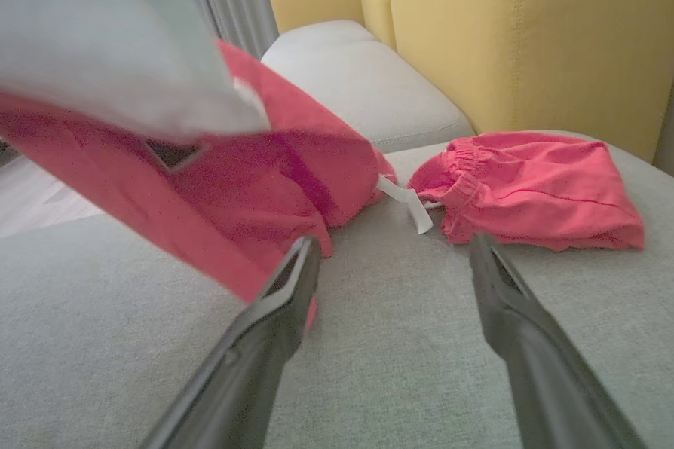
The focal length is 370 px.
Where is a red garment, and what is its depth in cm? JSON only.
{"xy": [528, 187], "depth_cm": 27.6}
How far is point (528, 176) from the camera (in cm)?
29.0
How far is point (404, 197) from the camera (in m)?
0.324
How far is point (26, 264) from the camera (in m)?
0.367
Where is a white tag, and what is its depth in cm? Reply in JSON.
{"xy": [397, 192], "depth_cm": 32.3}
